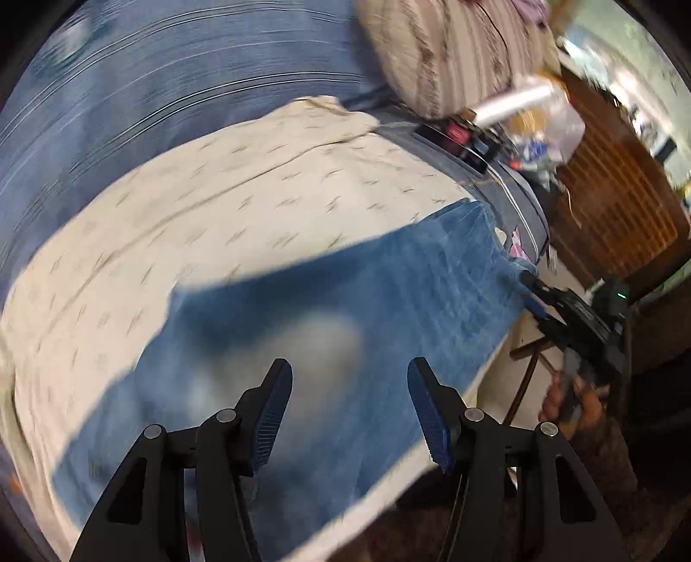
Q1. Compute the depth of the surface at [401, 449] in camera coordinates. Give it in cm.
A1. About 24.1 centimeters.

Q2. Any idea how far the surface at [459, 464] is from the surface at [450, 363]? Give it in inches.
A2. About 10.4 inches.

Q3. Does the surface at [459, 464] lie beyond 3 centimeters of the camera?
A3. Yes.

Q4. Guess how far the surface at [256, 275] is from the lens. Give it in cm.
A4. About 30.7 centimeters.

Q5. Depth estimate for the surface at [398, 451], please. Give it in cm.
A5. About 23.9 centimeters.

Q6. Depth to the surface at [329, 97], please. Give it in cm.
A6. About 42.3 centimeters.

